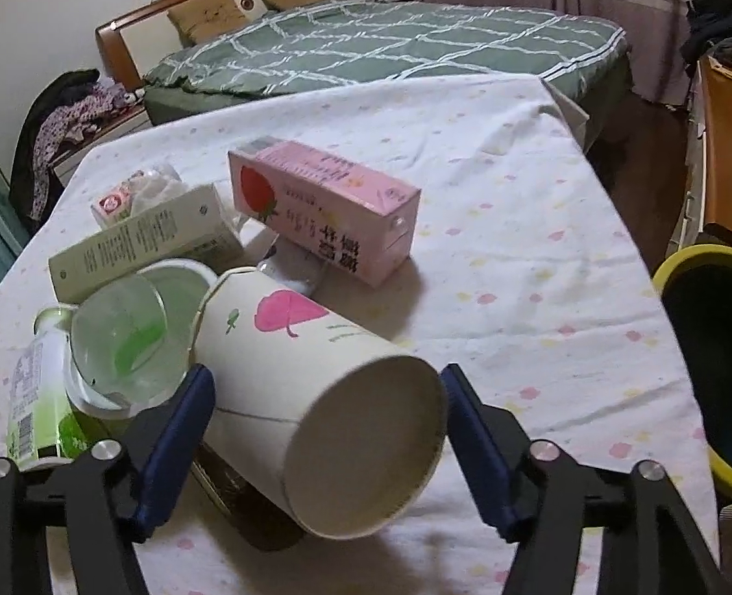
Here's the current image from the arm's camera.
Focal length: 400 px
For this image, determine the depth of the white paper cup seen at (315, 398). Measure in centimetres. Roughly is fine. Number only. 9
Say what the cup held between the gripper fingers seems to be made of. It seems to be made of paper.
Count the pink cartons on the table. One pink carton
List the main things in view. In view are several cups, a pink carton, a pale printed box, a green and white container, a cloth-covered table, a bed and a yellow-rimmed bin.
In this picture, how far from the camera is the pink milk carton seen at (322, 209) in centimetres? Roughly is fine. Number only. 22
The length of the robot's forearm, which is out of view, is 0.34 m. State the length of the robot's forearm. The robot's forearm is 0.34 m long.
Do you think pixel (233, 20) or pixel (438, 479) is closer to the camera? pixel (438, 479)
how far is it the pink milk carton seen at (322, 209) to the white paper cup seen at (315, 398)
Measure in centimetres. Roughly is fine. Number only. 15
